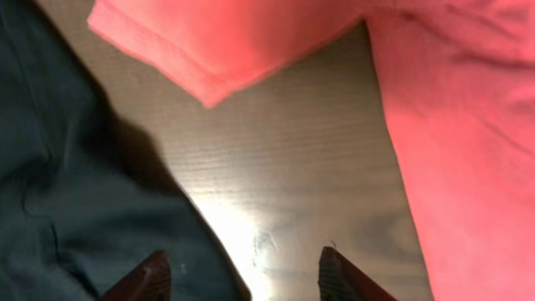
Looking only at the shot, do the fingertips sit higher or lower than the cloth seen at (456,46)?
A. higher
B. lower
B.
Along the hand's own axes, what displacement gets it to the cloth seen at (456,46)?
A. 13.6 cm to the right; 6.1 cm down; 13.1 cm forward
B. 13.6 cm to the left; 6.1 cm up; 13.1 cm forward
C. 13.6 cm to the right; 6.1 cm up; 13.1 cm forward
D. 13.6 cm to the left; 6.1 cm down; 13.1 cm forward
C.
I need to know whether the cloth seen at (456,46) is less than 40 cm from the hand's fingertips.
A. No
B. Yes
B.
